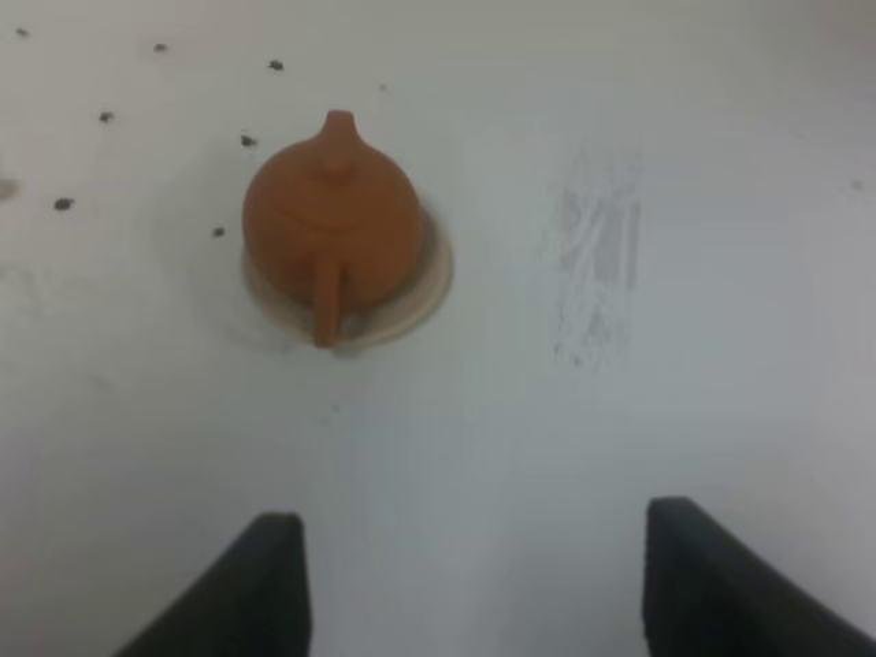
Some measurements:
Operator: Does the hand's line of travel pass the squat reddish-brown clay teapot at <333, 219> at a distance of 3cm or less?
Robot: No
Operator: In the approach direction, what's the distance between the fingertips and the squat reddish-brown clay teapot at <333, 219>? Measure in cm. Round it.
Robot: 27cm
